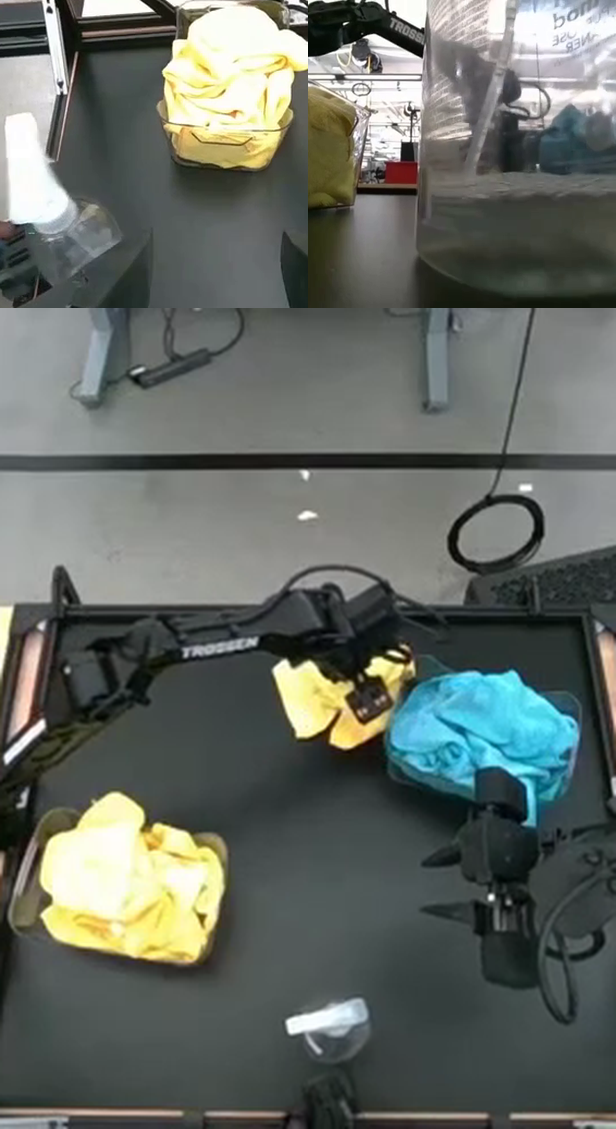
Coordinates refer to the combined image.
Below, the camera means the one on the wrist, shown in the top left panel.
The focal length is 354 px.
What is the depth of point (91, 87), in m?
0.61
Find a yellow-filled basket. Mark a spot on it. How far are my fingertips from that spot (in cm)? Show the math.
Where the fingertips would meet: at (221, 242), depth ≈ 10.9 cm
Yellow-filled basket: at (229, 136), depth ≈ 42.3 cm
Ahead = object depth - fingertip depth = 42.3 - 10.9 = 31.4 cm
Right of the fingertips ≈ 4.1 cm
Down from the fingertips ≈ -7.3 cm
Total distance = sqrt(ahead^2 + right^2 + down^2) = sqrt(31.4^2 + 4.1^2 + (-7.3)^2) = 32.5 cm
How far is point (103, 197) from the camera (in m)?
0.50
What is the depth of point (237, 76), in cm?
43.6
